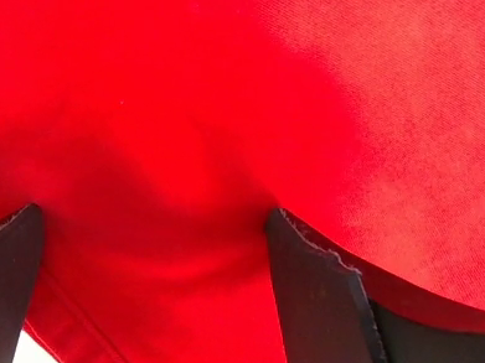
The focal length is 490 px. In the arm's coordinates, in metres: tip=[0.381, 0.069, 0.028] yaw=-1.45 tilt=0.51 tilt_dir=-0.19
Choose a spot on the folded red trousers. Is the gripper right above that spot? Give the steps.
Folded red trousers: at (149, 47)
Where the gripper would land: (153, 219)
Error right in the picture ≈ 0.000 m
Error up in the picture ≈ 0.051 m
Picture right, in the arm's axes = (cos(yaw), sin(yaw)) = (cos(-1.45), sin(-1.45)) = (0.121, -0.993)
Picture up, in the arm's axes = (-sin(yaw), cos(yaw)) = (0.993, 0.121)
Move = error right * picture right + error up * picture up = 0.000 * (0.121, -0.993) + 0.051 * (0.993, 0.121) = (0.051, 0.006) m
Goal = tip + move = (0.381, 0.069) + (0.051, 0.006) = (0.432, 0.075) m
Length of the move = sqrt(0.051^2 + 0.006^2) = 0.051 m
Lined up (within 0.02 m)? 0.051 >= 0.02, so no
